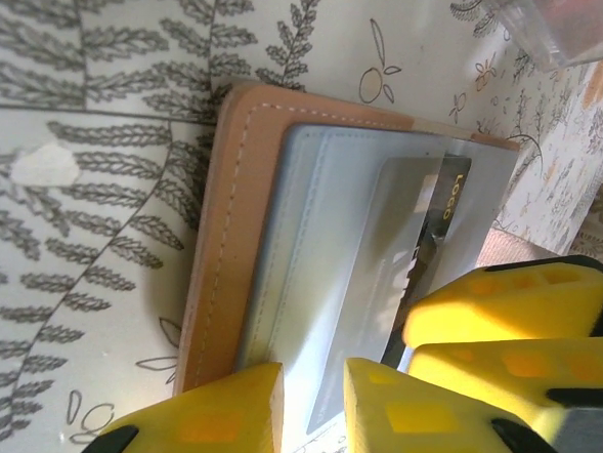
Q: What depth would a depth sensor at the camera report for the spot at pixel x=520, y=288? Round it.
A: 0.13 m.
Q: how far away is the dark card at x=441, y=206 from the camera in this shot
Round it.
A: 0.13 m.
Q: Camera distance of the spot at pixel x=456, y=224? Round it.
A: 0.14 m.
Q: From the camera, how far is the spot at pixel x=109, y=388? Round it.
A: 0.07 m.
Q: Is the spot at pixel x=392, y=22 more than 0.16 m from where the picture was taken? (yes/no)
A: No.
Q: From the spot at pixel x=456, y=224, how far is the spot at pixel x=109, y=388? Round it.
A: 0.12 m.
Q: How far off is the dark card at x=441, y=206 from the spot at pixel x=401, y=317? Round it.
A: 0.04 m.
